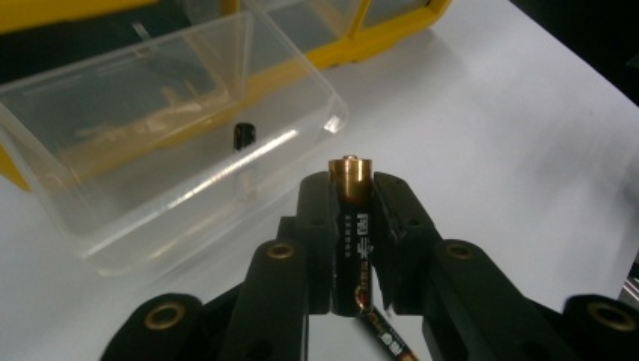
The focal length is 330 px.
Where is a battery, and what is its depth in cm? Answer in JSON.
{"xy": [348, 169], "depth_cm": 9.2}
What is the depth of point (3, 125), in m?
0.114
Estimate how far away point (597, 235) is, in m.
0.297
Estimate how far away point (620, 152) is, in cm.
35.9
